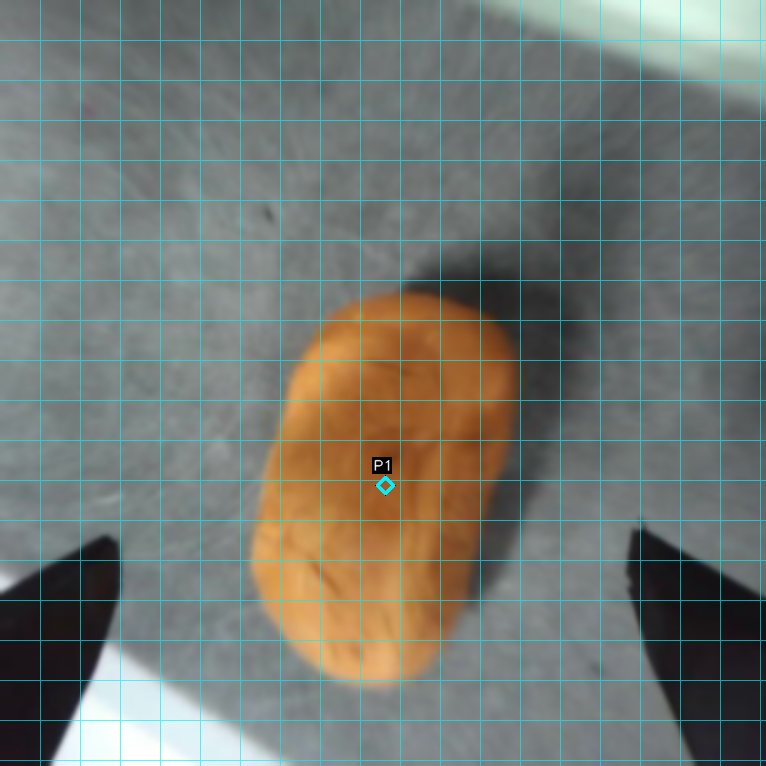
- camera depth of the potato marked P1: 145 millimeters.
